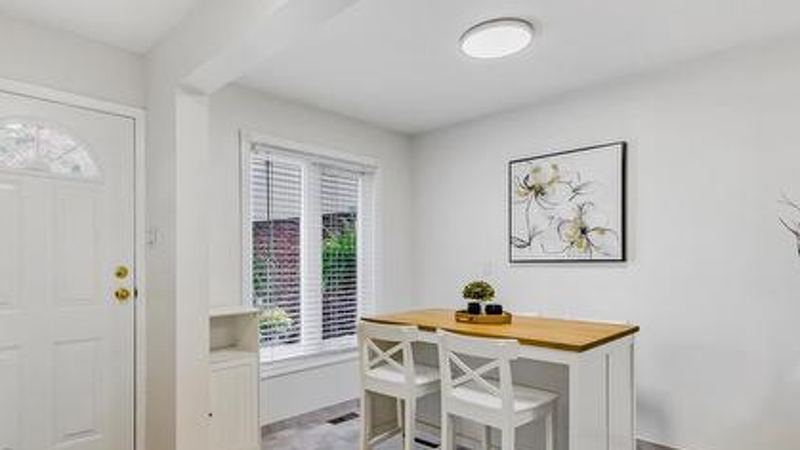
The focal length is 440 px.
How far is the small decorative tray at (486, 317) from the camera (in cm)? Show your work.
Endpoints: (454, 317), (511, 318)
Real size ≈ 31.1 cm
Size in the image = √((511 - 454)² + (318 - 317)²) = 57 px
Distance from the camera = focal length × real size / size in the image = 440 × 31.1 / 57 = 240.1 cm
